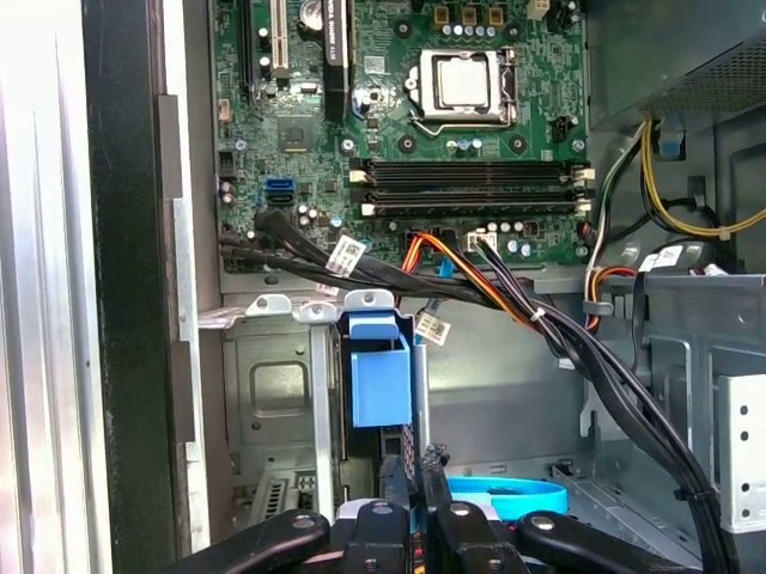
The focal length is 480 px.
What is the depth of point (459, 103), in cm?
30.8
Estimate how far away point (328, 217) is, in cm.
30.0
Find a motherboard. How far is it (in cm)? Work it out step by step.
Position in the image: (381, 120)
Opposite edges: (217, 132), (585, 132)
Size in the image = 585 - 217 = 368 px
Physical size: about 24.5 cm
Distance from the camera = focal length * physical size / size in the image = 480 * 24.5 / 368 = 32.0 cm
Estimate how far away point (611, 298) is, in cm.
29.9
